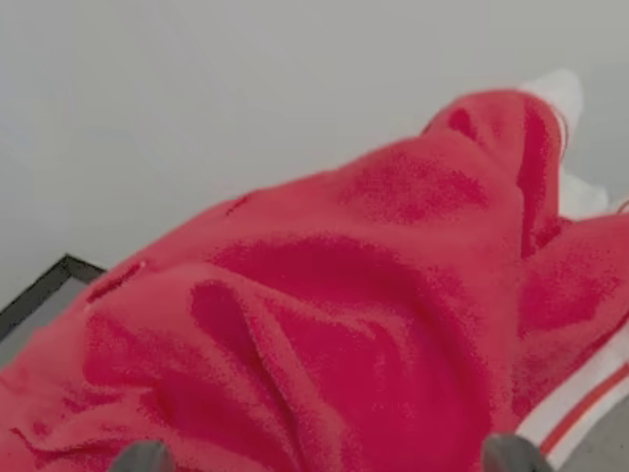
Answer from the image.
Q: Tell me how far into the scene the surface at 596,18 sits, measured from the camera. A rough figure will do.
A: approx. 36 cm
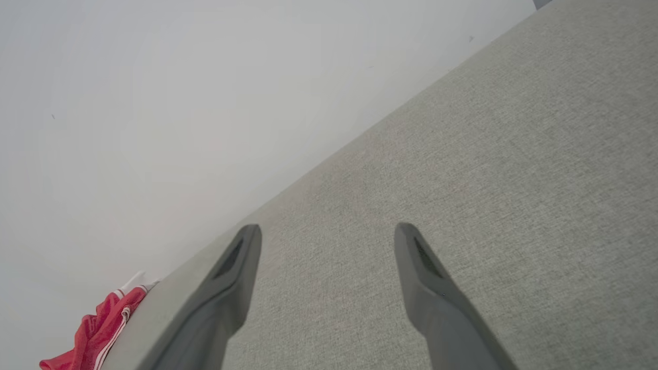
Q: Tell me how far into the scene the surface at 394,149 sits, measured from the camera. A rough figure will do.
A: approx. 35 cm
